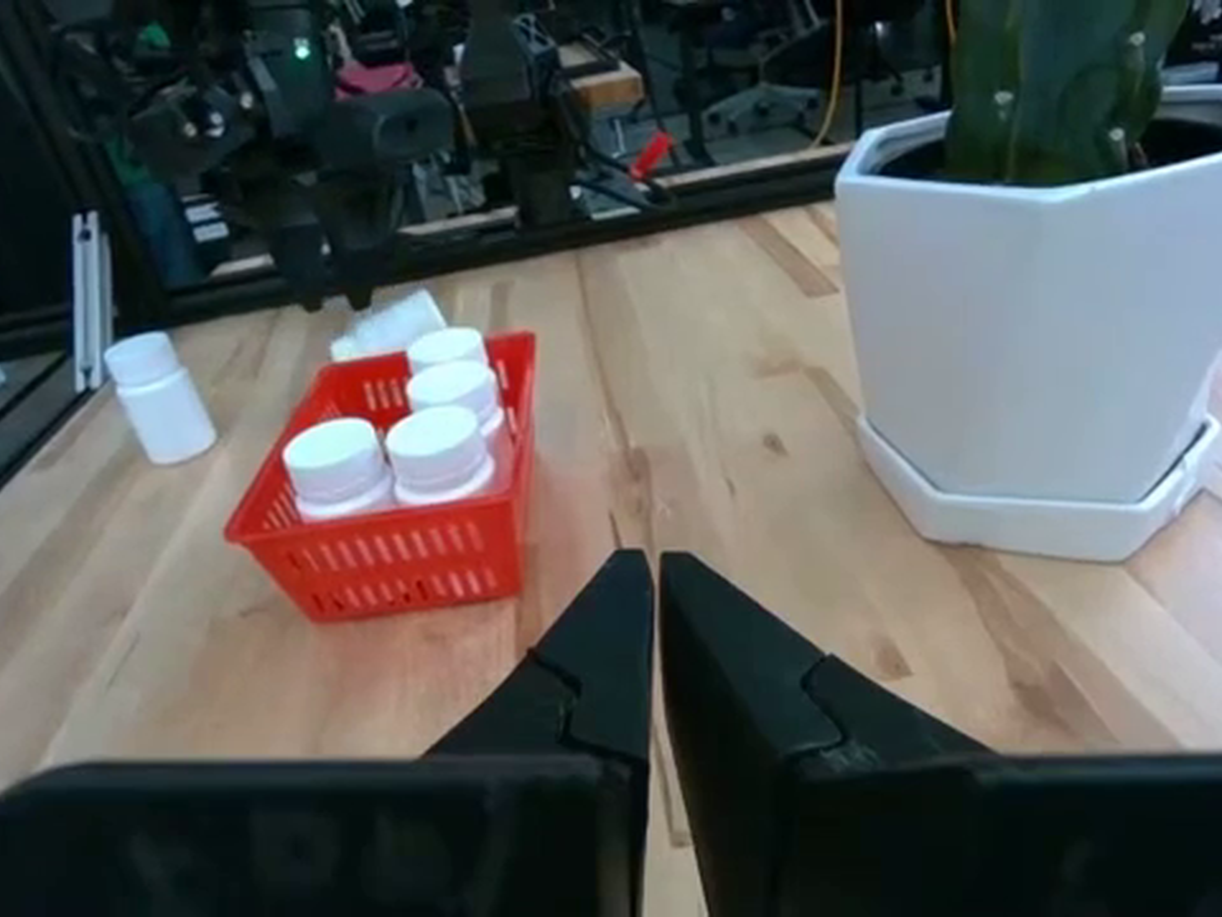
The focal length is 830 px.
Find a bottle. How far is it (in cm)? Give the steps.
Pixel: (164, 406)
Opposite edges: (130, 339), (189, 458)
Apparent size = sqrt((189 - 130)^2 + (458 - 339)^2) = 133 px
True size ≈ 7.5 cm
Depth = focal length * true size / apparent size = 830 * 7.5 / 133 = 46.8 cm
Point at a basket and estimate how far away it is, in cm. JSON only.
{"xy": [406, 559], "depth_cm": 31.5}
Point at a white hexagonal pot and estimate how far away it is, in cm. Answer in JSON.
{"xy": [1045, 296], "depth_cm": 24.5}
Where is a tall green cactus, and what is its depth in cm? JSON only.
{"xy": [1057, 59], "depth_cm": 24.4}
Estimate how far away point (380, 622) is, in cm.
33.9
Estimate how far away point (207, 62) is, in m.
0.392
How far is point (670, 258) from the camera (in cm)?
64.6
